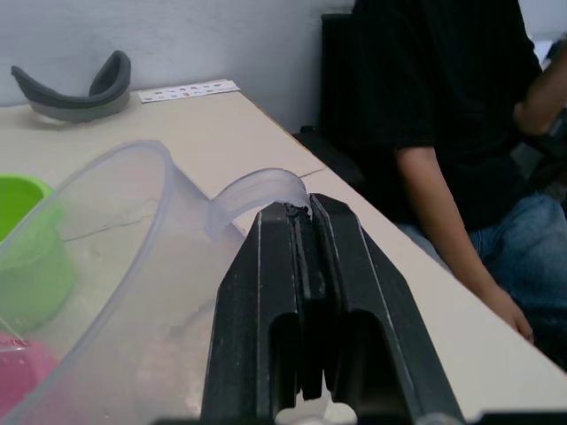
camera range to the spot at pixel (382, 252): 6.7 centimetres
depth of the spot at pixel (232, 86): 77.2 centimetres
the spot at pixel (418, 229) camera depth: 72.0 centimetres
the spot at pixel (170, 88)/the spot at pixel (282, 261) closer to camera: The spot at pixel (282, 261)
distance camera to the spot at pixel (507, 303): 61.8 centimetres
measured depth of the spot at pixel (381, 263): 6.5 centimetres
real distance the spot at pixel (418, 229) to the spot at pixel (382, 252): 70.5 centimetres
